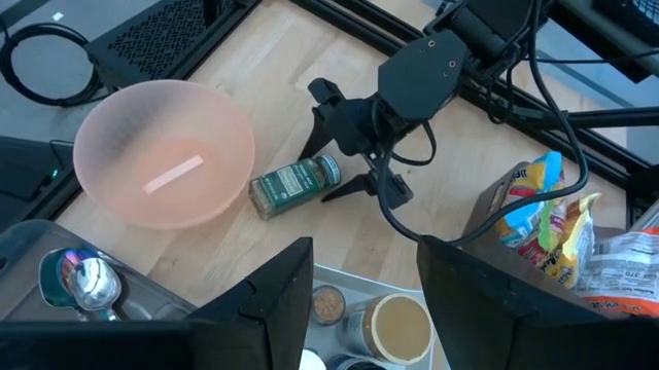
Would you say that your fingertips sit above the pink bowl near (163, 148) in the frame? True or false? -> false
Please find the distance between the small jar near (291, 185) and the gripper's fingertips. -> 28.4 centimeters
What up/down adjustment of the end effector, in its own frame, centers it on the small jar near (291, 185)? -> 7.3 centimeters down
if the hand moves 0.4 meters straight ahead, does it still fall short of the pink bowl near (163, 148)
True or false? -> false
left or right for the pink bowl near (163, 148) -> left
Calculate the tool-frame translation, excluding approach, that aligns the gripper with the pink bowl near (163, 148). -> 21.7 centimeters to the left and 3.6 centimeters down
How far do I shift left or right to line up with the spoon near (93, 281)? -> 23.7 centimeters to the left
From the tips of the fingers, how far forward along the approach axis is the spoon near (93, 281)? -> 16.6 centimeters
